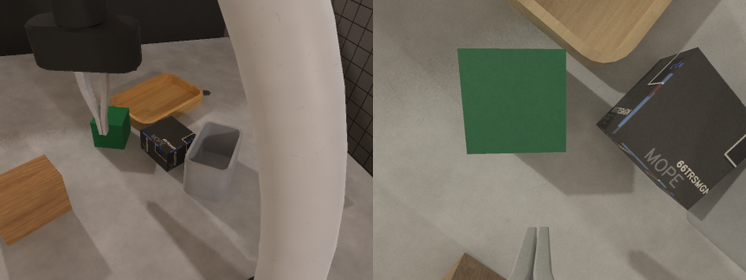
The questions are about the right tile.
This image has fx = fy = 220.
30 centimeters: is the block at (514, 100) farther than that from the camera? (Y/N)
N
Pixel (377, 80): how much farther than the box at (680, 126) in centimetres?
2.4 centimeters
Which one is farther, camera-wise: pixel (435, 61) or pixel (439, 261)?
Pixel (439, 261)
